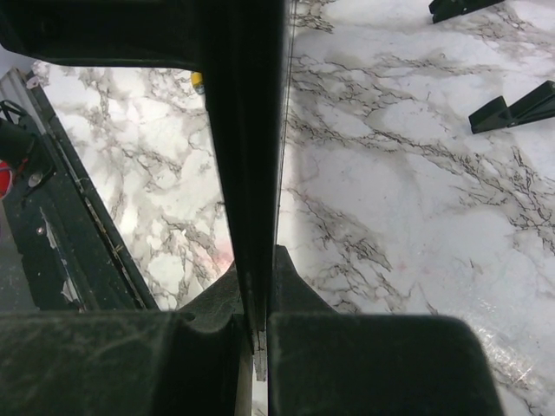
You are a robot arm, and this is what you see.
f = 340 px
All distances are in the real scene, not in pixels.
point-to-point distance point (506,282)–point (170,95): 0.473 m.
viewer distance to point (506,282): 0.264 m.
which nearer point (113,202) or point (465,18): Point (465,18).
